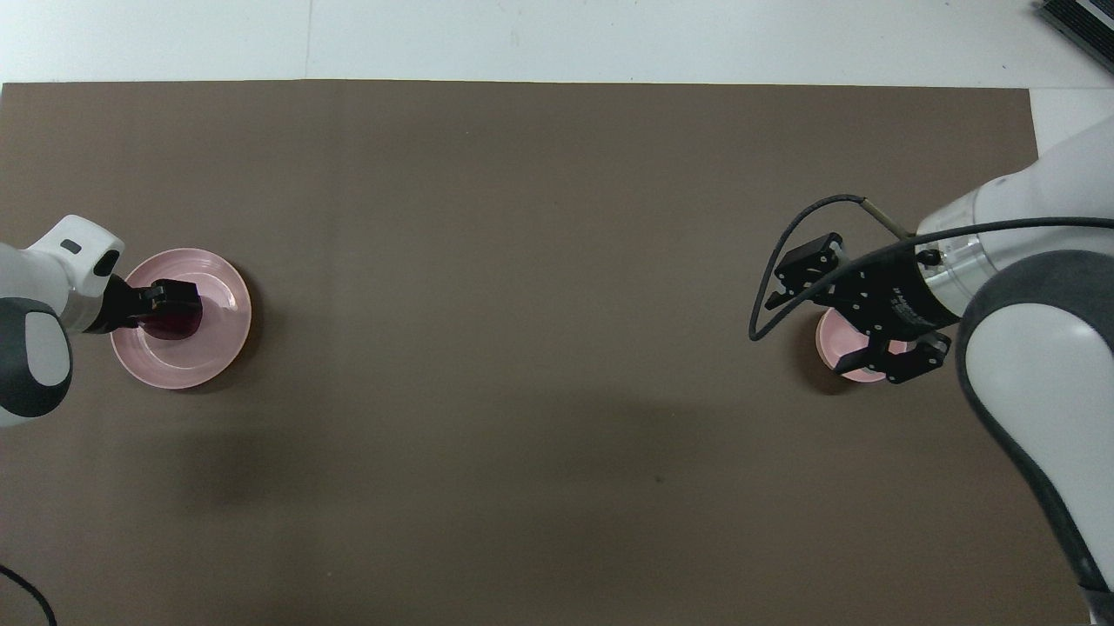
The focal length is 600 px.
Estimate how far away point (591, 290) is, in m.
0.884
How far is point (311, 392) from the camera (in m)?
0.858
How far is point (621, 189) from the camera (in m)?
0.912
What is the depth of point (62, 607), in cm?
81.2
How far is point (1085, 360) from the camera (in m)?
0.269
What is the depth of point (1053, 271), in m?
0.363
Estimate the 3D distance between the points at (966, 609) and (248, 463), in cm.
102.1
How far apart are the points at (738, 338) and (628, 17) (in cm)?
54.1
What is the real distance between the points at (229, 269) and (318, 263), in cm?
12.7
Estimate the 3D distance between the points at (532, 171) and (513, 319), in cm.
23.0
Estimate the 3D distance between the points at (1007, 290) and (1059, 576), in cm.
71.7
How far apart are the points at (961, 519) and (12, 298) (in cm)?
115.9
